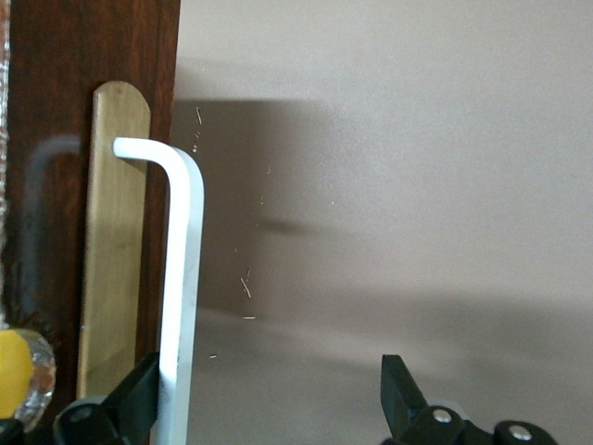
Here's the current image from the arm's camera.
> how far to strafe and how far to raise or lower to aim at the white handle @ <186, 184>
1.2in left / 3.1in up
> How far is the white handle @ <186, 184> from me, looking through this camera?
5.0in
